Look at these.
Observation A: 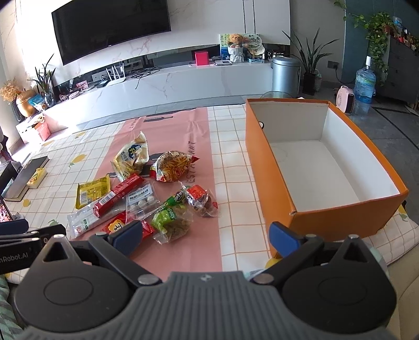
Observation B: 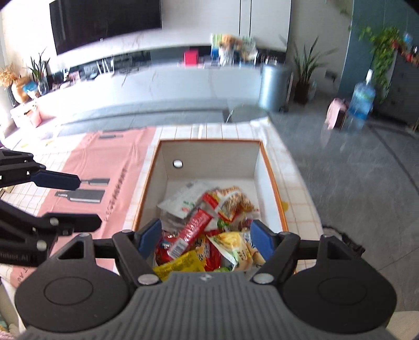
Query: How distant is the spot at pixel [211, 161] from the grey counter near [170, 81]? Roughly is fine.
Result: 147 centimetres
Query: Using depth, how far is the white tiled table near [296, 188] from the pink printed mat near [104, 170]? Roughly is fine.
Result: 52 centimetres
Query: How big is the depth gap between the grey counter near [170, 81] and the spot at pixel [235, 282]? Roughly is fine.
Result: 155 centimetres
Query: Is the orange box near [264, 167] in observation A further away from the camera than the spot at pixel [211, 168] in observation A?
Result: No
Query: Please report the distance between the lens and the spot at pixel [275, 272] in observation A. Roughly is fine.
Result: 6 centimetres
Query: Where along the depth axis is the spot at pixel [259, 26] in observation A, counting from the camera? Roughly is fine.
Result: 147 centimetres
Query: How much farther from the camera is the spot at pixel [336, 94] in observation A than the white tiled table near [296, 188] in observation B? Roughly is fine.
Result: 128 centimetres
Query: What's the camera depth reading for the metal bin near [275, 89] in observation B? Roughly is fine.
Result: 145 centimetres
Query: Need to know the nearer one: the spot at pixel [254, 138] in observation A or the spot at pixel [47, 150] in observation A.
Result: The spot at pixel [254, 138] in observation A
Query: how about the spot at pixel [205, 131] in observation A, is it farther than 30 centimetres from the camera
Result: Yes
